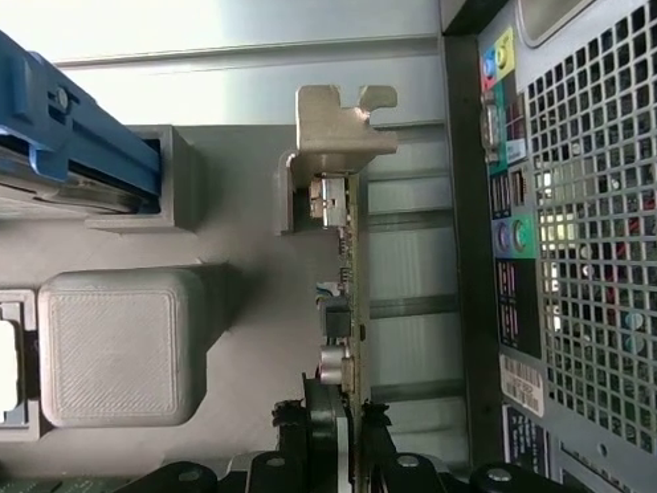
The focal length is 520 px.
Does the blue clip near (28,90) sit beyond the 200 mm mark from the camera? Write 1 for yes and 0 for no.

0

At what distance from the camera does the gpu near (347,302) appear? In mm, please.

165 mm

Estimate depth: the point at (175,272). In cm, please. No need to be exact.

10 cm

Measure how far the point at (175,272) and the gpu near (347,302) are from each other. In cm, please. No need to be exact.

8 cm

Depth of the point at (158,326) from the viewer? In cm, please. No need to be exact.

9 cm

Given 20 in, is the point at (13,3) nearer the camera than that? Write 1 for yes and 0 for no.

1

